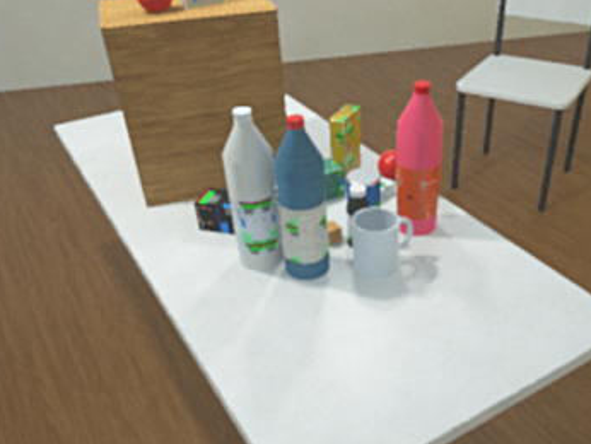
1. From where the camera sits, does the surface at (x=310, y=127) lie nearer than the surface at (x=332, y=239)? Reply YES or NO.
NO
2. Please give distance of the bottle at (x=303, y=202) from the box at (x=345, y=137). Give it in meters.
0.40 m
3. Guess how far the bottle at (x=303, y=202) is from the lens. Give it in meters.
1.10 m
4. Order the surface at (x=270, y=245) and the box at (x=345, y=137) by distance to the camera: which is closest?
The surface at (x=270, y=245)
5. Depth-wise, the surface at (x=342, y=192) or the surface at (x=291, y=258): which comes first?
The surface at (x=291, y=258)
